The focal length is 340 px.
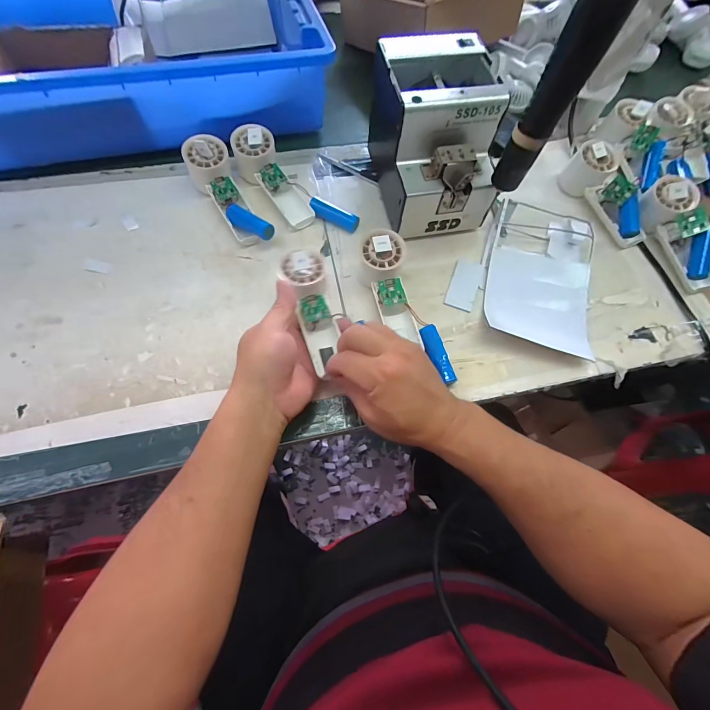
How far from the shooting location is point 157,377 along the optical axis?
0.38 meters

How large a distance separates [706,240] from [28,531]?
158.3 centimetres

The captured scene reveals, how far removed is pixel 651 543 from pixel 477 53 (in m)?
0.52

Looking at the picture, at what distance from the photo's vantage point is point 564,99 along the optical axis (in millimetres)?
297

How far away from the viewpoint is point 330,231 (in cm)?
47.0

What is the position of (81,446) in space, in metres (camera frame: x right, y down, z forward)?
(-0.286, 0.096, 0.352)

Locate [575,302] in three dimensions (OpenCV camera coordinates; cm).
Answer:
(28.3, -6.7, 43.2)

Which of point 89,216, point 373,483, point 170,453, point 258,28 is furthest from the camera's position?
point 373,483

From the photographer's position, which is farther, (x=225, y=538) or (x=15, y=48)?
(x=15, y=48)

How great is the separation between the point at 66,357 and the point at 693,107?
95.4 centimetres

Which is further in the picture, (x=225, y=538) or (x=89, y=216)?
(x=89, y=216)

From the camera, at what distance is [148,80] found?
426 millimetres

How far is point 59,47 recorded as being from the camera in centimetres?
51.4

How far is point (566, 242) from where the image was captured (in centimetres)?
46.7

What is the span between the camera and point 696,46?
0.68m

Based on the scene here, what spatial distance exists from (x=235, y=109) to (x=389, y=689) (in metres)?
0.65

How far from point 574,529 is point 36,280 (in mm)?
623

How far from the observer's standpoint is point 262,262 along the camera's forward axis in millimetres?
447

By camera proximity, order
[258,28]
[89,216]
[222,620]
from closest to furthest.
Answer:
[222,620] → [89,216] → [258,28]

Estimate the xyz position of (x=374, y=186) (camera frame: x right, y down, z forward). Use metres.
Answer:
(0.030, -0.250, 0.498)

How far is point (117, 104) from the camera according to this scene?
0.44 metres

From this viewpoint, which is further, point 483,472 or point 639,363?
point 639,363

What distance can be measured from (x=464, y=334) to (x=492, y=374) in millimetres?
59
